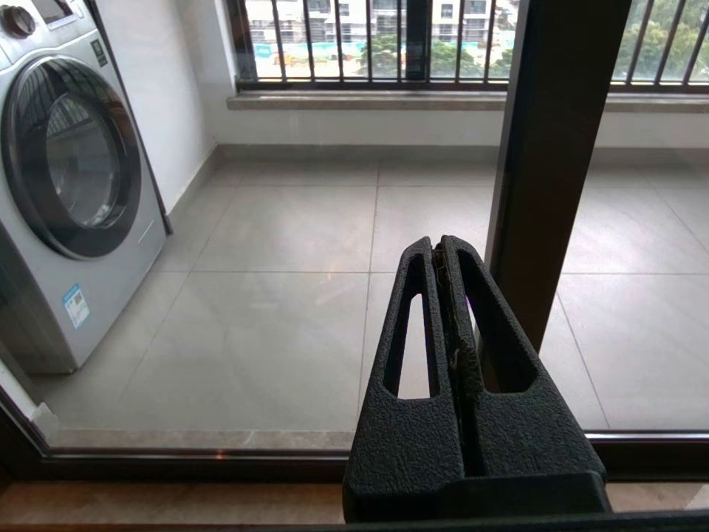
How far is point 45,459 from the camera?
1100 mm

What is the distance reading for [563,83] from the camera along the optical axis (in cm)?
44.6

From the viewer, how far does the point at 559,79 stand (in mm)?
444

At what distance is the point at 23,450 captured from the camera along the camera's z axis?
1076mm

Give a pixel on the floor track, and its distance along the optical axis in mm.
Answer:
(148,462), 1059 mm

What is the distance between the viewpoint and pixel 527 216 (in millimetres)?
542

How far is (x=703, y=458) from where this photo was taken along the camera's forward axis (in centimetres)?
82.3

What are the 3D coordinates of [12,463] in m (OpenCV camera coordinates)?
(-0.735, 0.427, 1.076)

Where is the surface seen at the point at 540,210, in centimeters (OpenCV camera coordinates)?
(21.6, -6.5, 53.4)

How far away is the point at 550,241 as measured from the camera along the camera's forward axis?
556 millimetres

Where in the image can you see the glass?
(258,310)

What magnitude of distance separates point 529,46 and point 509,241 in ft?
0.732

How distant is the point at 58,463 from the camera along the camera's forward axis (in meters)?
1.084

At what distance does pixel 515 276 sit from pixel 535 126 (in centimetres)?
20.4
